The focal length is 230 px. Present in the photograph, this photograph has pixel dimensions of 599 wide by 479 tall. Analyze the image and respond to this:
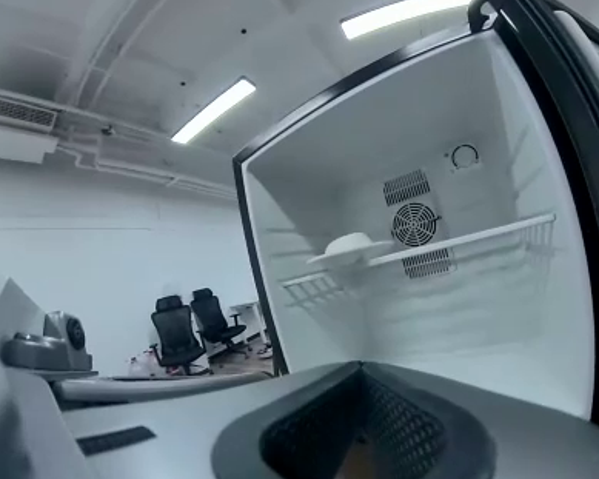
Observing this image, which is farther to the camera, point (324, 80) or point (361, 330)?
point (324, 80)

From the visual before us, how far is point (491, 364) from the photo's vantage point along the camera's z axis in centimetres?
23.7

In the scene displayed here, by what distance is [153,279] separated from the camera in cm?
390.4

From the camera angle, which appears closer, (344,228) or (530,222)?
(530,222)

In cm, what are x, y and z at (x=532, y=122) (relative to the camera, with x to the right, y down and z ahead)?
(19.2, -11.0, 12.5)

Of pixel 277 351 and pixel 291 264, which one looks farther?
pixel 291 264

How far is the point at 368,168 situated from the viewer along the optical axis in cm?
42.5

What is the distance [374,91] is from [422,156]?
198 millimetres

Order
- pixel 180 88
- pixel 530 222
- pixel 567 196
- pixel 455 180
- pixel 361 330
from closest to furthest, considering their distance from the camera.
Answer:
pixel 567 196 < pixel 530 222 < pixel 455 180 < pixel 361 330 < pixel 180 88

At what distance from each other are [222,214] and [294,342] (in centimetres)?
516.0

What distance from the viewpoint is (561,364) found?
136 millimetres

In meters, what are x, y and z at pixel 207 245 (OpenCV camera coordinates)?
(-1.849, 0.111, 4.753)

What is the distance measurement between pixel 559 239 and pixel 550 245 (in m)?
0.034

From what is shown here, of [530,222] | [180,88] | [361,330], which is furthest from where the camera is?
[180,88]

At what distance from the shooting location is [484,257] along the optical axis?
1.014ft

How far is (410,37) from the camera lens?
7.569ft

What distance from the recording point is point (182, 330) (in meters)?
2.811

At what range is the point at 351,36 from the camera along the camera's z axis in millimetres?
1653

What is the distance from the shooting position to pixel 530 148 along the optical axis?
0.477 ft

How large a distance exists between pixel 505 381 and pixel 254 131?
4649 mm

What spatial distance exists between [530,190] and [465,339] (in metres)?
0.289

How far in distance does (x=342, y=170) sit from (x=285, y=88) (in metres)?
3.576

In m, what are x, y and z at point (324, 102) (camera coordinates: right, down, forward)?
(0.023, -0.167, 0.265)
